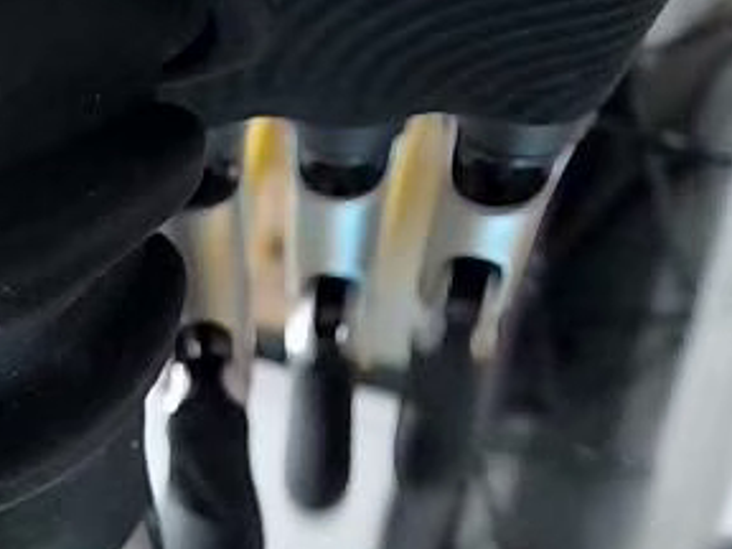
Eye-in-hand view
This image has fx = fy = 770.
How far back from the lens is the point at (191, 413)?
I'd say 5.1 inches.

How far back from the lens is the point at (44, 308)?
I'd say 2.5 inches.

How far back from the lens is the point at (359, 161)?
I'd say 5.5 inches.

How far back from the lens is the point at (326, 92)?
I'd say 3.8 inches.

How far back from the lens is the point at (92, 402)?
I'd say 2.8 inches.

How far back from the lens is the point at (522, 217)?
I'd say 5.8 inches.

